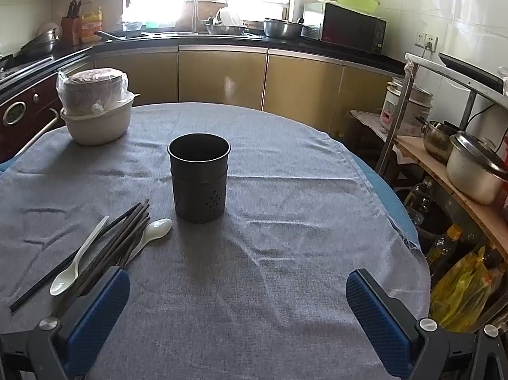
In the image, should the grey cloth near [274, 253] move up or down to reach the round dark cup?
up
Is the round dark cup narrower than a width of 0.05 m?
no
